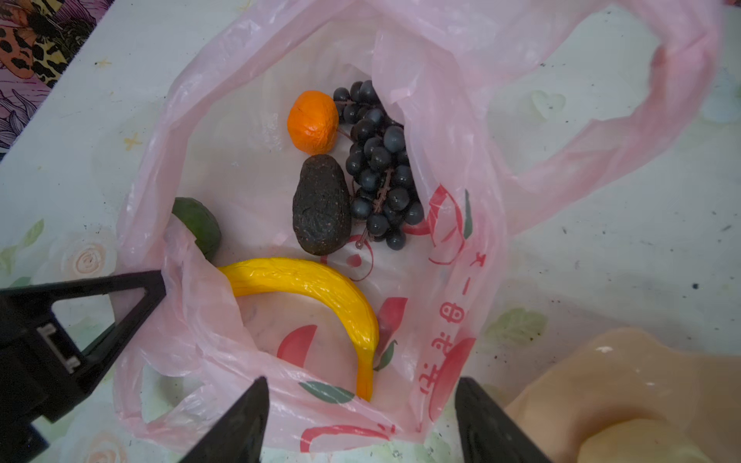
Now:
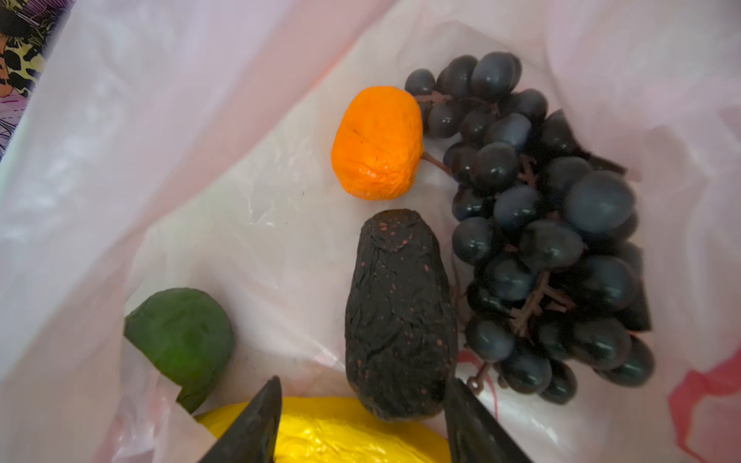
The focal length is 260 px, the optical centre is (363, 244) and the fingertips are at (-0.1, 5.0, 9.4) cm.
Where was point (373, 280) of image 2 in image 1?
[307, 181]
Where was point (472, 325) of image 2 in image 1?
[352, 202]
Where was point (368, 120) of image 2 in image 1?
[306, 104]
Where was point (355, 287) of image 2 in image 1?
[298, 186]
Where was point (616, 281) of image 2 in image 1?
[404, 173]
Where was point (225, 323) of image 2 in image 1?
[217, 227]
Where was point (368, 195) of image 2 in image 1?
[306, 146]
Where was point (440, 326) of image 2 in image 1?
[337, 197]
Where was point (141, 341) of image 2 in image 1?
[174, 211]
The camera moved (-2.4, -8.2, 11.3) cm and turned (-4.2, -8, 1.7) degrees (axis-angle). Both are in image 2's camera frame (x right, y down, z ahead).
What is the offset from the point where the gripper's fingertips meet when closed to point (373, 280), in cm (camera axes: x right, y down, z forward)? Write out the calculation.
Same point in image 1: (307, 181)
Lens distortion: small, but non-square pixels can throw off triangulation
Estimated depth ≈ 10.8 cm
Right of the camera = (x - centre x) * depth / focal length = (373 - 363) * 10.8 / 260 = 0.4 cm
Down from the camera = (y - centre y) * depth / focal length = (280 - 244) * 10.8 / 260 = 1.5 cm
From the fingertips = (right, down, depth) - fingertips = (0.4, 1.5, 10.8) - (-0.1, 5.0, 9.4) = (0.5, -3.5, 1.4) cm
If I closed now, would that point be between the fingertips? no
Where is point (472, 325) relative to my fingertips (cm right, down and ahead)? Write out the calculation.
Same point in image 1: (352, 202)
Lens distortion: small
Corrected for the turn = (352, 202) rotated by (4.2, 8, -1.7) degrees = (387, 182)
Shift in y = 182 - 325 = -143 px
Pixels from centre = 182 - 244 = -62 px
Depth = (focal length * move down - pixels from centre * move ahead) / shift = (260 * (-8.2) - (-62) * 11.3) / (-143) = (-2132 - (-700.6)) / (-143) = -1431.4 / (-143) = 10.0 cm
Right of the camera ≈ 4.2 cm
Down from the camera ≈ 2.9 cm
From the fingertips = (right, down, depth) - fingertips = (4.2, 2.9, 10.0) - (-0.1, 5.0, 9.4) = (4.3, -2.1, 0.6) cm
If I closed now, would that point be between the fingertips? maybe
